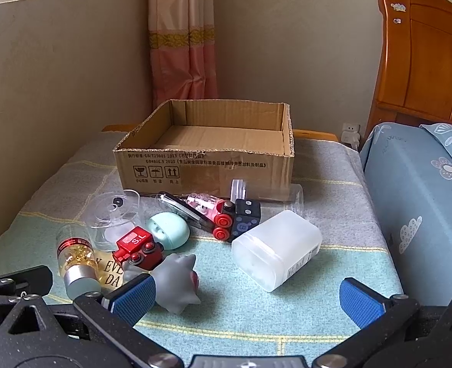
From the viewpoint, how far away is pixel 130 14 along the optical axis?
0.783 metres

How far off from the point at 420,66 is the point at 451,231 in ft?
2.494

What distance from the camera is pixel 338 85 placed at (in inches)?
46.47

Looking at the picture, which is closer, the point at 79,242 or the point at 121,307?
the point at 121,307

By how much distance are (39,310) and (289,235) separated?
0.847 feet

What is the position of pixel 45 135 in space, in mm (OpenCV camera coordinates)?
(-393, -115, 530)

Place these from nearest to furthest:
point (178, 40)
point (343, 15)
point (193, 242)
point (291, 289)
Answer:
1. point (291, 289)
2. point (193, 242)
3. point (178, 40)
4. point (343, 15)

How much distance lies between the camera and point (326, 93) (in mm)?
1212

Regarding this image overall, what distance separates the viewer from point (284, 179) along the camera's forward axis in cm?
37.8

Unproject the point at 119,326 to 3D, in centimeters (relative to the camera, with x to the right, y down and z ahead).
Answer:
(-3.0, 3.8, 6.9)

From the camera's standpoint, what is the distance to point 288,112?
0.511 metres

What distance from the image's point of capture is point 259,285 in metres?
0.290

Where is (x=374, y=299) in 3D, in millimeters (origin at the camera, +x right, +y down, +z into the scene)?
(55, 42, 90)

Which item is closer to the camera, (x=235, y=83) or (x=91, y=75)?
(x=91, y=75)

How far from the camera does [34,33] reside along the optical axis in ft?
1.396

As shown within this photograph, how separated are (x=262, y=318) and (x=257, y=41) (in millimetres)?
1165

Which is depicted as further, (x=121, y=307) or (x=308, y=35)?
(x=308, y=35)

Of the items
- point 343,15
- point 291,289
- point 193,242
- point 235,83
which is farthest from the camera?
point 235,83

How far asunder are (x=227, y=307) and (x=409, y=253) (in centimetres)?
62.8

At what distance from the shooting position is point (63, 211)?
0.397 meters

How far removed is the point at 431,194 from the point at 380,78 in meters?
0.588

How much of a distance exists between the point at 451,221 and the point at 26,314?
2.481 ft

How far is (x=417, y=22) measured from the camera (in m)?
0.842
